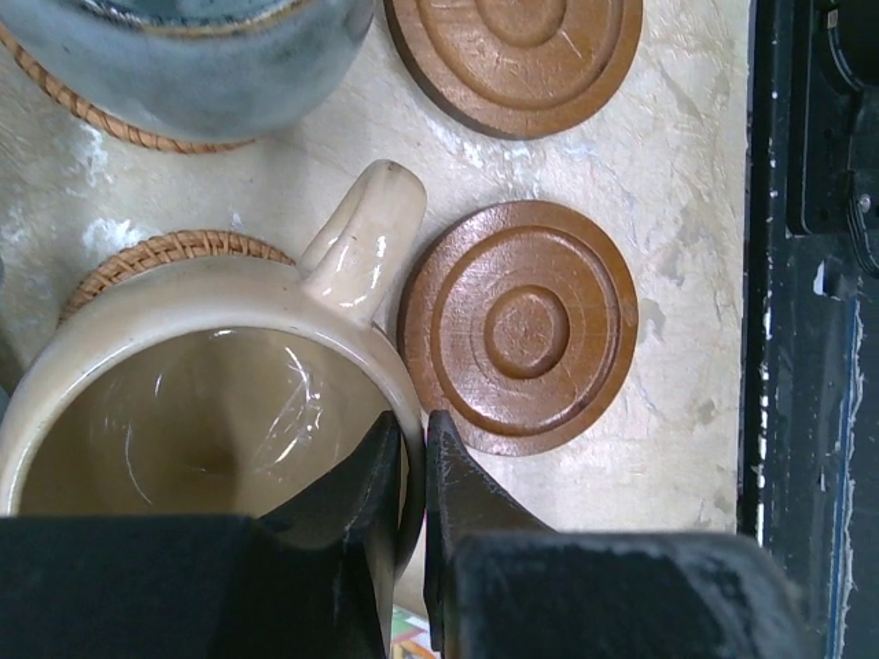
Input: Give me the signed offset of the tan ceramic mug from the camera along each of the axes x right, y down, z forward, in centimeters.
Output: (-8.2, 1.7, 18.8)
Input: How far and in which direction is the dark grey-blue cup from the gripper's fingertips? Give it as x, y, z in centimeters using camera axes x right, y down, z forward.
Output: (-4.0, -7.9, -3.8)
